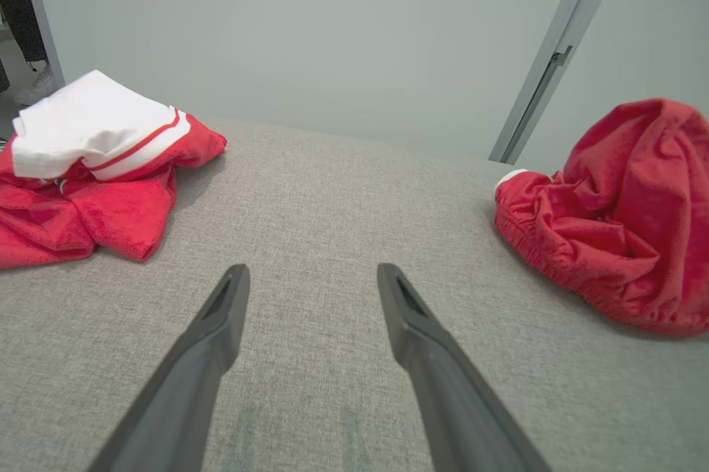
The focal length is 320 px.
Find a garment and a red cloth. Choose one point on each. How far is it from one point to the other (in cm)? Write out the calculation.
Garment: pixel (73, 192), depth ~ 19.1 cm
Red cloth: pixel (623, 225), depth ~ 19.0 cm
Gap in the image plane ~ 33.8 cm
Depth gap = 19.1 - 19.0 = 0.1 cm
Distance = sqrt(gap in the image plane**2 + depth gap**2) = sqrt(33.8**2 + 0.1**2) = 33.8 cm
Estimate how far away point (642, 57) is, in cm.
55.7
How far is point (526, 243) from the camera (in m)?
0.227
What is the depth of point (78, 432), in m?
0.130
